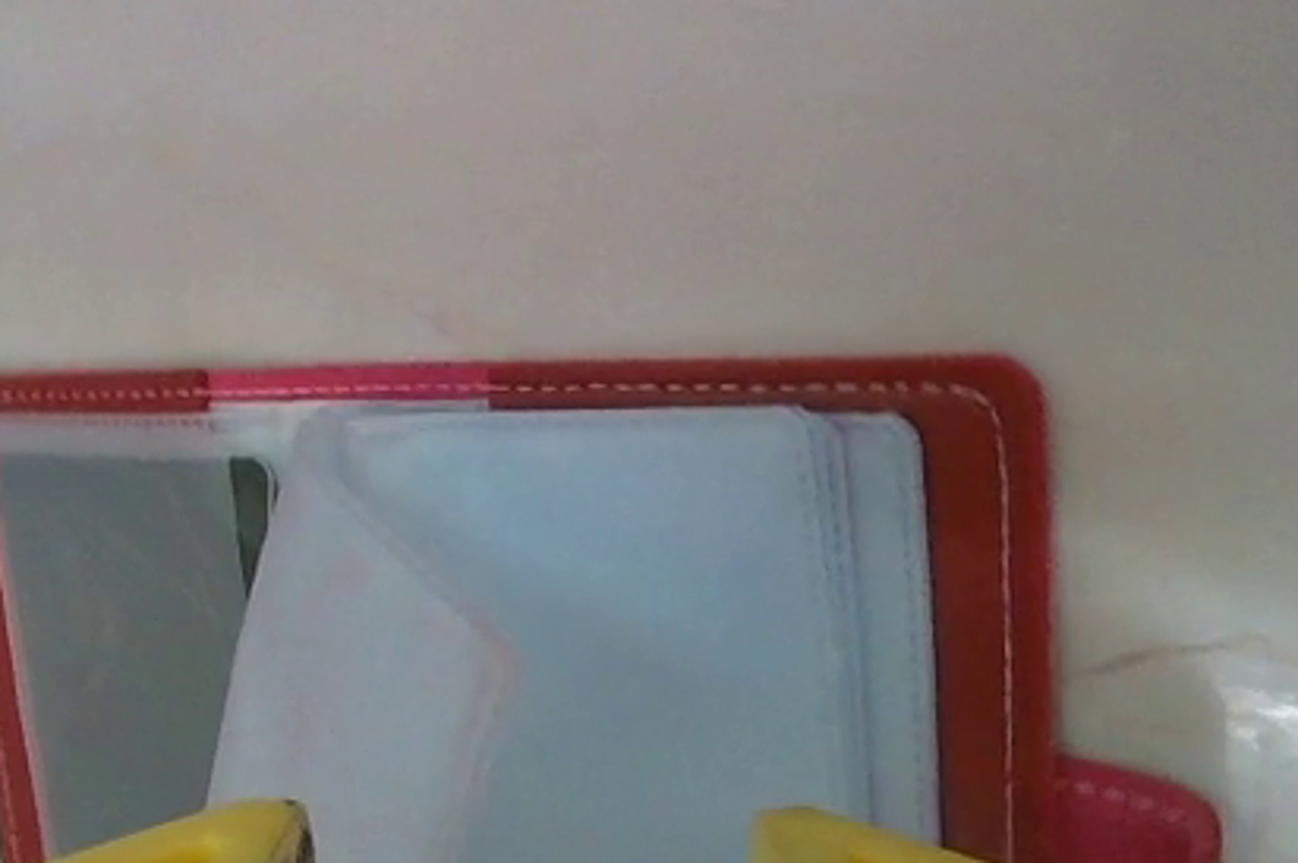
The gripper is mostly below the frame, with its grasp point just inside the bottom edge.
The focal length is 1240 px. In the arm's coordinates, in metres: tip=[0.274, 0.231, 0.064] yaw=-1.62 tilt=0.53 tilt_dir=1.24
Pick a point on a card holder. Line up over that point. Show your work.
Card holder: pixel (981, 577)
Where the gripper would land: (751, 602)
Gap right in the picture ≈ 0.023 m
Gap up in the picture ≈ 0.008 m
Picture right, in the arm's axes = (cos(yaw), sin(yaw)) = (cos(-1.62), sin(-1.62)) = (-0.049, -0.999)
Picture up, in the arm's axes = (-sin(yaw), cos(yaw)) = (0.999, -0.049)
Move = gap right · picture right + gap up · picture up = 0.023 · (-0.049, -0.999) + 0.008 · (0.999, -0.049) = (0.007, -0.023) m
Target = tip + move = (0.274, 0.231) + (0.007, -0.023) = (0.281, 0.208) m
Length of the move = √(0.007² + (-0.023)²) = 0.024 m
Lined up already (within 0.02 m)? 0.024 ≥ 0.02, so no
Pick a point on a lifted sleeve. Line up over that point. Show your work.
Lifted sleeve: pixel (363, 735)
Where the gripper would land: (751, 602)
Gap right in the picture ≈ -0.052 m
Gap up in the picture ≈ -0.032 m
Picture right, in the arm's axes = (cos(yaw), sin(yaw)) = (cos(-1.62), sin(-1.62)) = (-0.049, -0.999)
Picture up, in the arm's axes = (-sin(yaw), cos(yaw)) = (0.999, -0.049)
Move = gap right · picture right + gap up · picture up = -0.052 · (-0.049, -0.999) + (-0.032) · (0.999, -0.049) = (-0.029, 0.054) m
Target = tip + move = (0.274, 0.231) + (-0.029, 0.054) = (0.245, 0.285) m
Length of the move = √((-0.029)² + 0.054²) = 0.061 m
Lined up already (within 0.02 m)? 0.061 ≥ 0.02, so no
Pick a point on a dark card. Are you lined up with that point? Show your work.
Dark card: pixel (111, 640)
Where the gripper would land: (751, 602)
Gap right in the picture ≈ -0.102 m
Gap up in the picture ≈ -0.032 m
Picture right, in the arm's axes = (cos(yaw), sin(yaw)) = (cos(-1.62), sin(-1.62)) = (-0.049, -0.999)
Picture up, in the arm's axes = (-sin(yaw), cos(yaw)) = (0.999, -0.049)
Move = gap right · picture right + gap up · picture up = -0.102 · (-0.049, -0.999) + (-0.032) · (0.999, -0.049) = (-0.027, 0.103) m
Target = tip + move = (0.274, 0.231) + (-0.027, 0.103) = (0.247, 0.334) m
Length of the move = √((-0.027)² + 0.103²) = 0.106 m
Lined up (within 0.02 m)? 0.106 ≥ 0.02, so no
